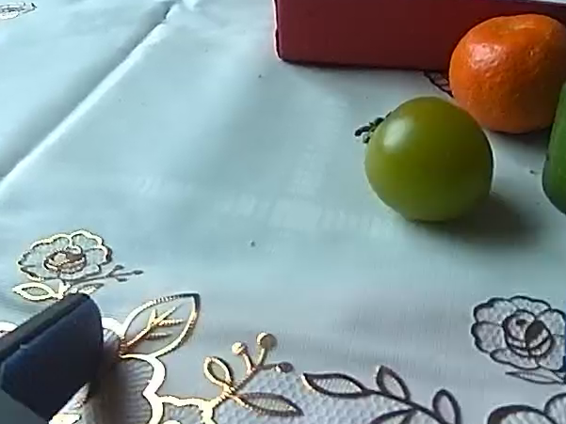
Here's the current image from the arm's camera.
Operator: Compare the depth of the green tomato at pixel (428, 158) and the tablecloth at pixel (72, 102); which is closer to the camera?
Robot: green tomato
Operator: Would a 1 centimetre slot accommodate the green tomato at pixel (428, 158) widthwise? Return a boolean.
Robot: false
Operator: What's the distance from my viewpoint to the larger tangerine at pixel (512, 70) (centimeters)? Leave out the unit.
Robot: 22.1
Operator: Give me the direct distance from the tablecloth at pixel (72, 102) to the larger tangerine at pixel (512, 70). In centimeters, please. Leave out the unit.
Robot: 15.8
